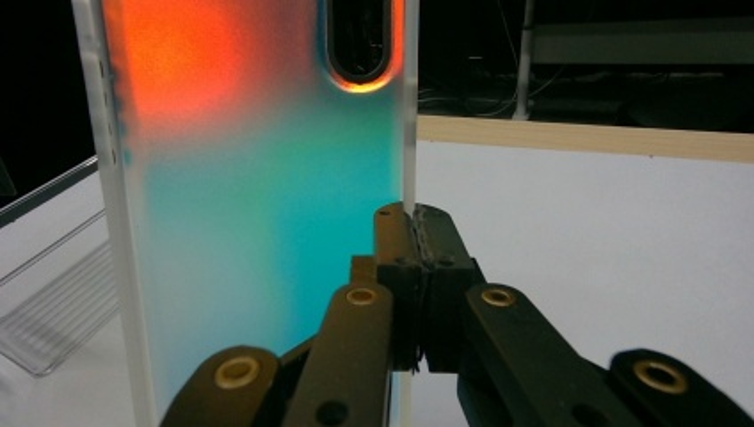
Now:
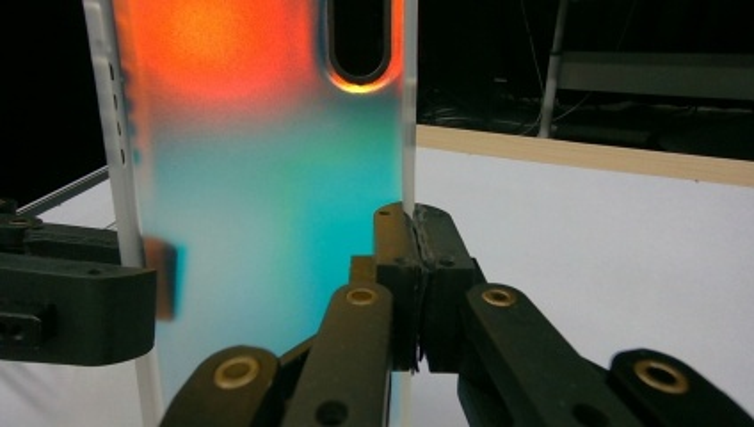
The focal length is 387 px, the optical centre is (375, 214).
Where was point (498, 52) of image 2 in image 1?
[471, 29]
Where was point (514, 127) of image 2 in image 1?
[491, 104]
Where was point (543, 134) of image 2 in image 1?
[520, 111]
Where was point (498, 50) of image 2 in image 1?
[471, 27]
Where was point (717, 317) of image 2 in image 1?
[667, 296]
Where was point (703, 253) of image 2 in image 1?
[656, 231]
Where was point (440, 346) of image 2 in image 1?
on the gripper
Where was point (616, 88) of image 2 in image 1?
[589, 59]
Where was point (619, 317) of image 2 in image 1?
[574, 303]
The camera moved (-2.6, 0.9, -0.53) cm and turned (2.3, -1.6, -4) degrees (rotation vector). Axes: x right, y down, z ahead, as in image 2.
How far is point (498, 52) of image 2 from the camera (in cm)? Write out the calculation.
Same point in image 1: (471, 29)
Lens distortion: small
Without the rotation = (471, 29) rotated by (-2.3, 1.6, 4) degrees = (493, 54)
Shift in x = 493 - 498 = -5 px, too small to triangulate
Depth ~ 164.9 cm
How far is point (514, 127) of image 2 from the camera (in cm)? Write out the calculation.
Same point in image 1: (491, 104)
Lens distortion: small
Without the rotation = (491, 104) rotated by (-2.3, 1.6, 4) degrees = (509, 128)
Shift in x = 509 - 514 = -5 px, too small to triangulate
Depth ~ 177.8 cm
